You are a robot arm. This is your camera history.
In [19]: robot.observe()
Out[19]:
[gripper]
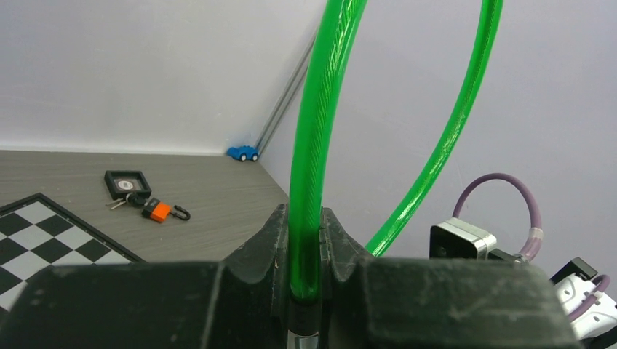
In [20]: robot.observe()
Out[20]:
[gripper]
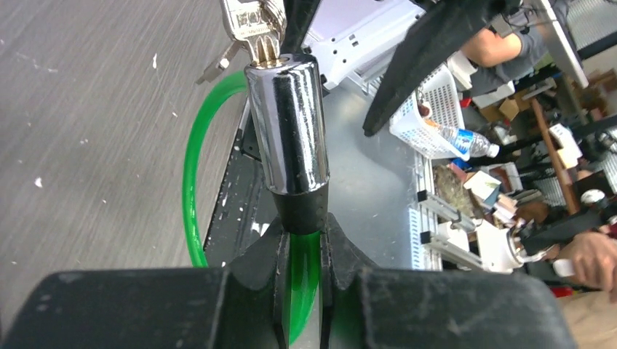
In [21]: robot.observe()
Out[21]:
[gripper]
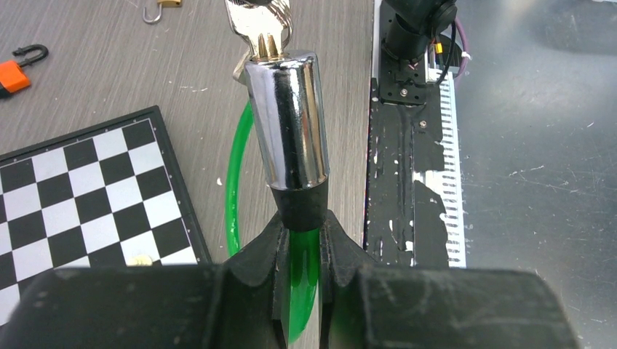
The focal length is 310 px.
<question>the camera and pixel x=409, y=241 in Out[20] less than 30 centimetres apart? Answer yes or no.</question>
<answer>no</answer>
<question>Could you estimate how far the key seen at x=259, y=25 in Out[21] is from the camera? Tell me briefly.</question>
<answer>Somewhere near 8.8 centimetres.</answer>
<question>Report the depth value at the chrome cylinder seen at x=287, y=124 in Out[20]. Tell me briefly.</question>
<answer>It's roughly 8.9 centimetres from the lens.</answer>
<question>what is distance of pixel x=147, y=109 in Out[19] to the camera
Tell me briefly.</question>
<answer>I'd say 72.4 centimetres.</answer>
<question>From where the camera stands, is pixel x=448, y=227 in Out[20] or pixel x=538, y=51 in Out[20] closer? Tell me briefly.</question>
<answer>Pretty sure it's pixel x=448, y=227 in Out[20].</answer>
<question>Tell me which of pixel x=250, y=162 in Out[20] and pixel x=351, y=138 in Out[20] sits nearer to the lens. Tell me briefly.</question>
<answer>The nearer one is pixel x=250, y=162 in Out[20].</answer>
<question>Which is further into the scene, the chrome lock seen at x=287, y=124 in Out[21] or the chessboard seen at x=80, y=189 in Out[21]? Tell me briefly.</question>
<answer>The chessboard lies farther out.</answer>
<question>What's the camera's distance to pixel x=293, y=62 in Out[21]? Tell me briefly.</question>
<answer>Depth: 8.7 centimetres.</answer>
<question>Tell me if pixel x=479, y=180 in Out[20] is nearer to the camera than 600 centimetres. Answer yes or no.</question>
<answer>yes</answer>
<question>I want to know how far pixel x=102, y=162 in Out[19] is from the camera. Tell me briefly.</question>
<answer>66.3 centimetres, roughly.</answer>
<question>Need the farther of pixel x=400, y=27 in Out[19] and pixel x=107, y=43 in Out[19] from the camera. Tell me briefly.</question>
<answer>That would be pixel x=400, y=27 in Out[19].</answer>
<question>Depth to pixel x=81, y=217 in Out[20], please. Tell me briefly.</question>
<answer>Looks like 34.5 centimetres.</answer>
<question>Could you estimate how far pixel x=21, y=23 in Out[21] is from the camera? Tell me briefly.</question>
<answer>About 46.6 centimetres.</answer>
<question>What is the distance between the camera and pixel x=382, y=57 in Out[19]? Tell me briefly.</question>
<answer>Estimated at 80.5 centimetres.</answer>
